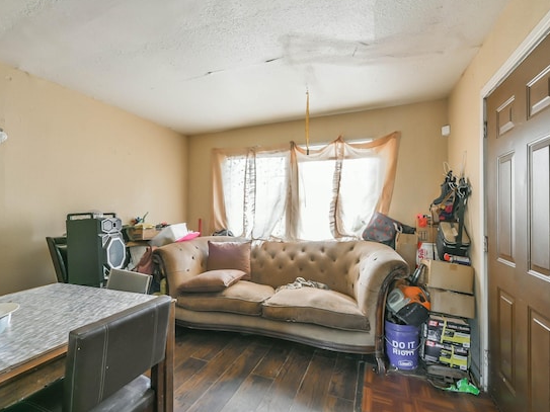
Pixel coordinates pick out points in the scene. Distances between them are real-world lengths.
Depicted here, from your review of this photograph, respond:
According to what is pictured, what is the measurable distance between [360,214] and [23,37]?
10.9ft

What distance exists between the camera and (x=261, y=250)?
301 centimetres

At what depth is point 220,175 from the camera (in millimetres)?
3670

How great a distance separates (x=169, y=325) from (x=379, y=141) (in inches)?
109

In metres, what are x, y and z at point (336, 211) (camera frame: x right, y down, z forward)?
(0.75, 0.06, 3.01)

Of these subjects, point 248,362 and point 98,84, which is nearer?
point 248,362

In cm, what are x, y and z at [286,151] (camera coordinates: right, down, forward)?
(14, -73, 330)

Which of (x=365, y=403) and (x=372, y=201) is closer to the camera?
(x=365, y=403)

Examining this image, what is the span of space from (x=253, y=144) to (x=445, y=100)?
233cm

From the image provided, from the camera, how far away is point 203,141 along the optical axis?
390 cm

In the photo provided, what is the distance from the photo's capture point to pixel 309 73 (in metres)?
2.22

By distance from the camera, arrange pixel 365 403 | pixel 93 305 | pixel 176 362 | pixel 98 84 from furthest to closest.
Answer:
pixel 98 84 → pixel 176 362 → pixel 365 403 → pixel 93 305

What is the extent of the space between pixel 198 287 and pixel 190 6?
2.19 meters

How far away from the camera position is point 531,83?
1.24 m

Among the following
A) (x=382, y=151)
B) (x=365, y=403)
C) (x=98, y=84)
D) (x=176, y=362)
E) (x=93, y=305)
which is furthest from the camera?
(x=382, y=151)

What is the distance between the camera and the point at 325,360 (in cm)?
206

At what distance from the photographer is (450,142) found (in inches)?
103

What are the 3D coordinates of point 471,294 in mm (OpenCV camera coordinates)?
(1485, 668, 1866)

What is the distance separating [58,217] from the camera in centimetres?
239

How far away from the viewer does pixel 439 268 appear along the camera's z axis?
193 cm

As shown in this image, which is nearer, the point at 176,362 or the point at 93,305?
the point at 93,305

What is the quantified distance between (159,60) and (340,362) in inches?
115

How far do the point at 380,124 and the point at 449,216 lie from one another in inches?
52.7
